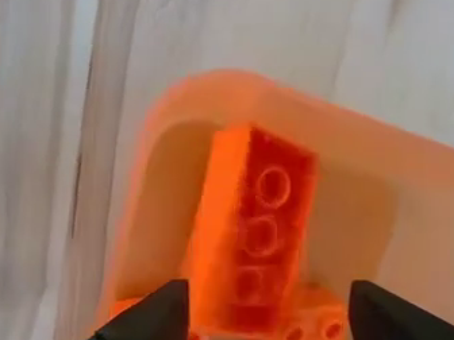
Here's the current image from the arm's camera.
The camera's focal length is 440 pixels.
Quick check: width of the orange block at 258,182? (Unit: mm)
In reality, the orange block at 258,182 is 33 mm wide.
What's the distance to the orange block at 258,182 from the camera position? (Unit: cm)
The distance between the lens and the orange block at 258,182 is 12.2 cm.
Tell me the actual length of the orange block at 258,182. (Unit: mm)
A ruler laid along the orange block at 258,182 would read about 60 mm.
